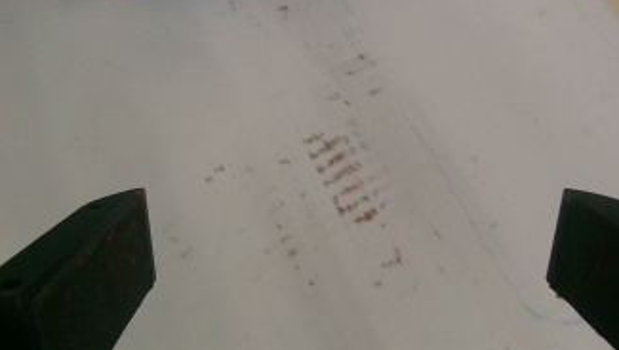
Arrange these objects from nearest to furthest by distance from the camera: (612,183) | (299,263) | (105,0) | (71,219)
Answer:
(71,219)
(299,263)
(612,183)
(105,0)

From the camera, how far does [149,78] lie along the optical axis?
31.0 centimetres

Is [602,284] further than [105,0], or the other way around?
[105,0]

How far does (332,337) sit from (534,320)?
12.5cm

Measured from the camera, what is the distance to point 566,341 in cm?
24.9

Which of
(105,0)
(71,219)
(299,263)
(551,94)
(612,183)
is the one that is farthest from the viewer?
(105,0)

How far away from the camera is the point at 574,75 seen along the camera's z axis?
31.5 cm

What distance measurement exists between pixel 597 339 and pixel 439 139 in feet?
0.517

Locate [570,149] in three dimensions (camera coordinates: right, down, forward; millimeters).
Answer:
(186, -18, 294)

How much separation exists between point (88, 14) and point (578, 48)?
390 millimetres

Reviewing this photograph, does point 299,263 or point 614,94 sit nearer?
point 299,263

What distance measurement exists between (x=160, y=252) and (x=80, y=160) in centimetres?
9.0

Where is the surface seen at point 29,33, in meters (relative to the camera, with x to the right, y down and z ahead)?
(-0.221, -0.112, 0.326)

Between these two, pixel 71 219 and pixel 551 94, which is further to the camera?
pixel 551 94

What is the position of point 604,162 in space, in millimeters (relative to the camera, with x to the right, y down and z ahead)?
(209, -9, 290)

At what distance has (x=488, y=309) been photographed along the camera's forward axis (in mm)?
256

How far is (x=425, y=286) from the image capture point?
0.853ft

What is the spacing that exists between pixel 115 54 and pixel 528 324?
34.6cm

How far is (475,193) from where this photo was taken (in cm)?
28.1

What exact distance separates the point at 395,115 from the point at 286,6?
127mm

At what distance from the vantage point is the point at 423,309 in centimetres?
25.5

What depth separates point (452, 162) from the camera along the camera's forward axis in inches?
11.38

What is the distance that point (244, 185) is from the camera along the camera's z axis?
282 mm
